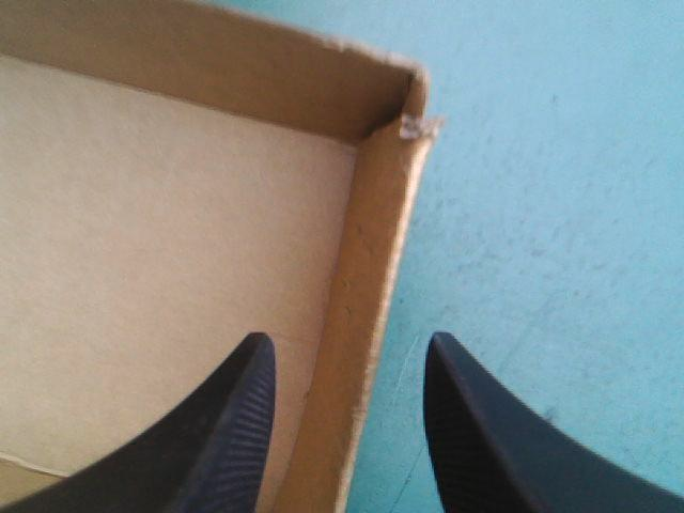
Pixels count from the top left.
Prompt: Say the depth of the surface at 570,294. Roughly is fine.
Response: Close to 24 cm.

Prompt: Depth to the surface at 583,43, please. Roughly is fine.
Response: It's about 24 cm away.

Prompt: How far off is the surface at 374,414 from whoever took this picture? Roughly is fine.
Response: Roughly 24 cm.

